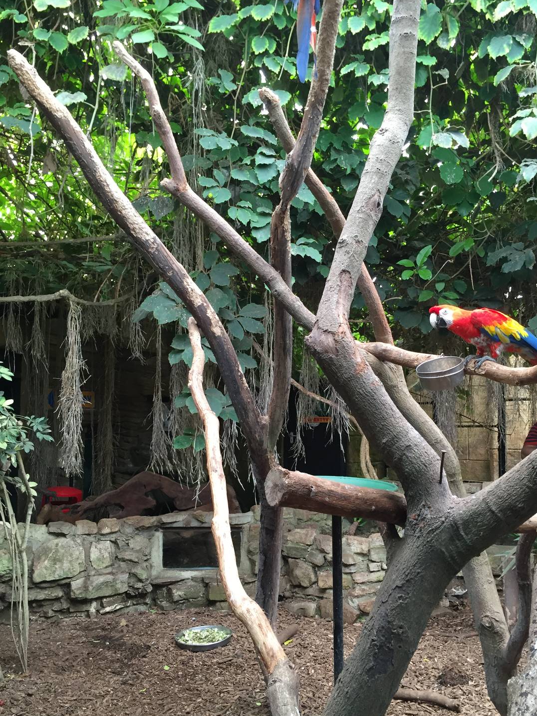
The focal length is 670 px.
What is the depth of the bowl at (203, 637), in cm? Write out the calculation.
Edges: (174, 641), (232, 634)
Real size ≈ 31.8 cm
Apparent size = √((232 - 174)² + (641 - 634)²) = 58 px
Distance from the camera = focal length × real size / apparent size = 670 × 31.8 / 58 = 367.3 cm
